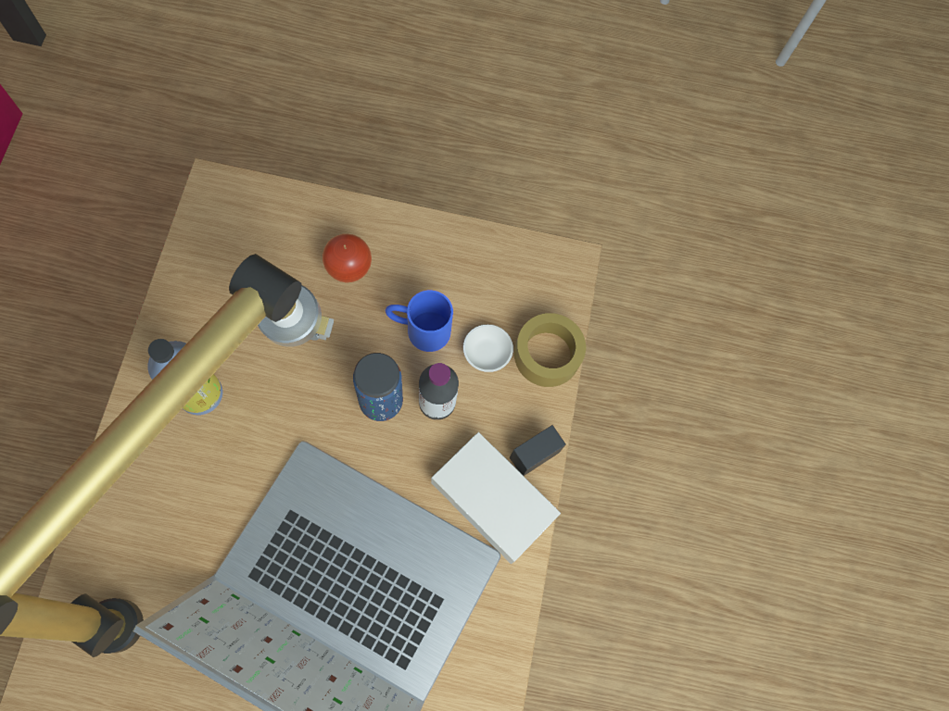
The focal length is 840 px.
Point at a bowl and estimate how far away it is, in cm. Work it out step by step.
Pixel: (487, 348)
Endpoints: (463, 348), (512, 348)
Span in the image = 512 - 463 = 49 px
Physical span ≈ 7.9 cm
Distance from the camera = focal length × physical span / span in the image = 840 × 7.9 / 49 = 135.4 cm
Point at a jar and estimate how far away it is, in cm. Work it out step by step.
Pixel: (378, 386)
Endpoints: (355, 388), (402, 385)
Span in the image = √((402 - 355)² + (388 - 385)²) = 47 px
Physical span ≈ 6.4 cm
Distance from the camera = focal length × physical span / span in the image = 840 × 6.4 / 47 = 114.4 cm
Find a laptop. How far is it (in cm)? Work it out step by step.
Pixel: (330, 596)
Endpoints: (232, 546), (442, 666)
Span in the image = √((442 - 232)² + (666 - 546)²) = 242 px
Physical span ≈ 34.9 cm
Distance from the camera = focal length × physical span / span in the image = 840 × 34.9 / 242 = 121.1 cm
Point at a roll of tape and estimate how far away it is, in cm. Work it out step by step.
Pixel: (557, 329)
Endpoints: (533, 383), (565, 317)
Span in the image = √((565 - 533)² + (383 - 317)²) = 73 px
Physical span ≈ 11.6 cm
Distance from the camera = focal length × physical span / span in the image = 840 × 11.6 / 73 = 133.5 cm
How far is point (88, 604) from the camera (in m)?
1.082
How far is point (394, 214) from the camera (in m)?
1.421
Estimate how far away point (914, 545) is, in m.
2.001
